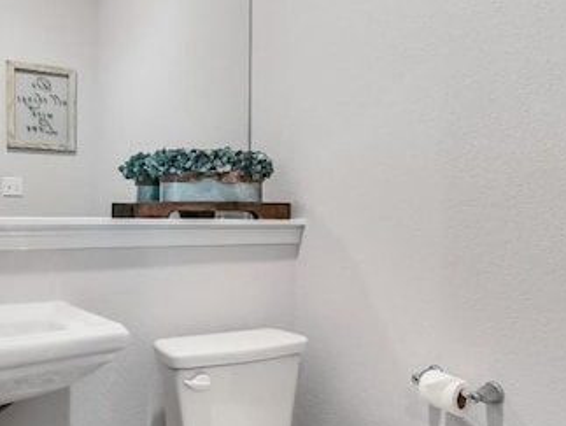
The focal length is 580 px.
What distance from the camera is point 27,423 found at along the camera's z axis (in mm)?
1428

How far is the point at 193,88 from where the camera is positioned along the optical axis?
2.13m

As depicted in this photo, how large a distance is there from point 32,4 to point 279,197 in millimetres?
1009

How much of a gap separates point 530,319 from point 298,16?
46.1 inches

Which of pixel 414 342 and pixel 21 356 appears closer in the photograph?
pixel 21 356

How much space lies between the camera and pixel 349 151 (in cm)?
174

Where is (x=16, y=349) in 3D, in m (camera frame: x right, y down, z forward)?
(-0.49, 0.25, 1.00)

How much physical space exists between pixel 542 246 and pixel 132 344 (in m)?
1.08

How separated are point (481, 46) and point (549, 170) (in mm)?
341

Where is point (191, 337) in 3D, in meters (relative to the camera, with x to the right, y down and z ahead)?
(-0.27, 0.36, 1.64)

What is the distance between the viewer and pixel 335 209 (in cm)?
179

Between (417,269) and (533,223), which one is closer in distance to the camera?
(533,223)

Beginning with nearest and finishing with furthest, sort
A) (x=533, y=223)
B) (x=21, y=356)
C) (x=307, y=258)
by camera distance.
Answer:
1. (x=21, y=356)
2. (x=533, y=223)
3. (x=307, y=258)

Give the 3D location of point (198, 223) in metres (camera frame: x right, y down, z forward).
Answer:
(-0.26, 0.03, 1.71)

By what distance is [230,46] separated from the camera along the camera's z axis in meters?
2.15

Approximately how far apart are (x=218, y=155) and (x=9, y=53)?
71cm

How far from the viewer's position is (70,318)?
131 centimetres

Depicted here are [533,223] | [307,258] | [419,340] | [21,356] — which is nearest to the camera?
[21,356]

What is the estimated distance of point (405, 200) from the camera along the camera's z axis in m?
1.57

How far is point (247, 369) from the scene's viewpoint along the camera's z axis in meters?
1.57

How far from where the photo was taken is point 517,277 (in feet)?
4.37

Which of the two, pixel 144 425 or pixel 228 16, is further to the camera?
pixel 228 16

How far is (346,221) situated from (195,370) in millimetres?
629
